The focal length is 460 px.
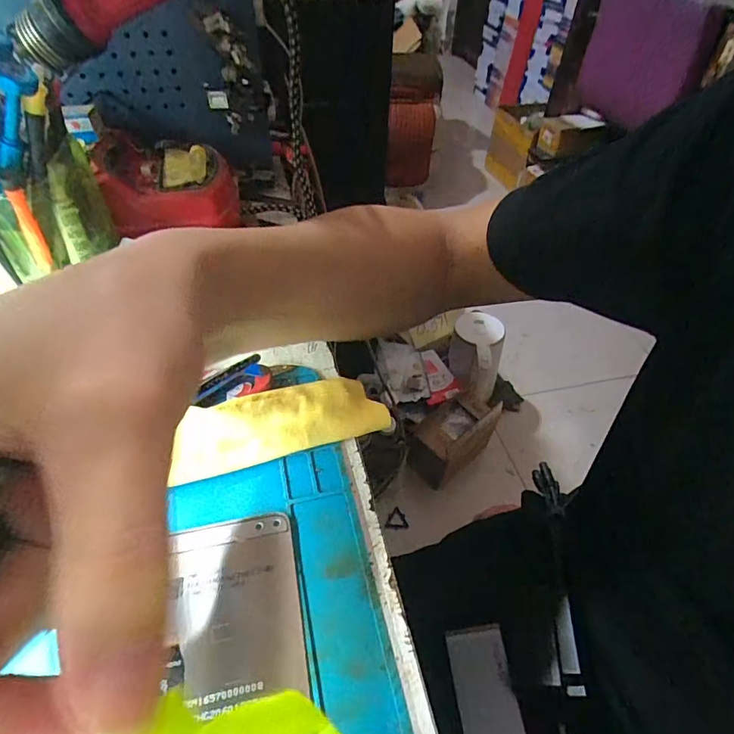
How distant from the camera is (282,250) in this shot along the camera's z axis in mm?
218

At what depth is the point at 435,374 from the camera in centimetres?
122.7

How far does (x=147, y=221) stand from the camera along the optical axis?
335mm

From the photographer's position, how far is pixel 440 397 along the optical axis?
121.2cm

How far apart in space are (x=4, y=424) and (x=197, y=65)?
13.95 inches

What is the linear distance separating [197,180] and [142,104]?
87mm

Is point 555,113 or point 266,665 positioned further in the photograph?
point 555,113

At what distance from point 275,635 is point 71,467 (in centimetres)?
13.4

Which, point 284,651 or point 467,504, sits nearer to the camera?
point 284,651

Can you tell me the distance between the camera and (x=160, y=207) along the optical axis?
13.04 inches

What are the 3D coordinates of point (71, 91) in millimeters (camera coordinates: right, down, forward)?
(-223, -208, 348)

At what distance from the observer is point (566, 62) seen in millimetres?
1588

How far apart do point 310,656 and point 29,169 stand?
267mm

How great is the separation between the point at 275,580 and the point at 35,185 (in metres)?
0.232

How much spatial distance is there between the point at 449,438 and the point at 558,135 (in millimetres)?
1410

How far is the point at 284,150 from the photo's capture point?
1.477ft

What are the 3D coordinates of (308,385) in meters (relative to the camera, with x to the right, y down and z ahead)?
(-0.036, 0.011, 0.279)

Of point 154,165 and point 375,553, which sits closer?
point 375,553

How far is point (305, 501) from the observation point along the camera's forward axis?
233 millimetres

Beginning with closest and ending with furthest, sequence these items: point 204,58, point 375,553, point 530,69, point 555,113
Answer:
point 375,553, point 204,58, point 555,113, point 530,69

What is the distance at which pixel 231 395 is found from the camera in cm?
27.5

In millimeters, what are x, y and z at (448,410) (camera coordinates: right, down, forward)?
(198, 106, 1122)

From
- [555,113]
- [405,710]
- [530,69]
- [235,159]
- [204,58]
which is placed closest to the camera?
[405,710]
